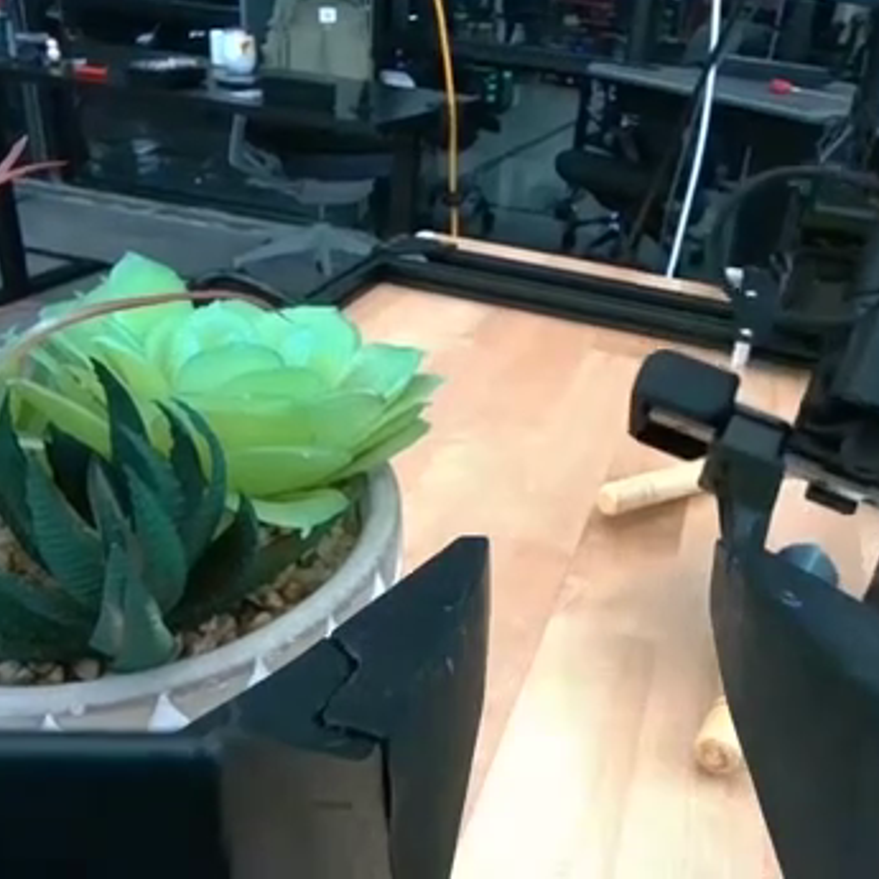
If the camera's near clipping plane were pushed steadily outward, which of the potted plant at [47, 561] or the wooden tool handle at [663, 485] would get clipped first?
=> the potted plant
If the robot visits the wooden tool handle first and then the potted plant, which way does it travel between them, right or left?
=> left
When the potted plant is pulled away from the wooden tool handle, which side of the potted plant goes last, right or left?
=> right
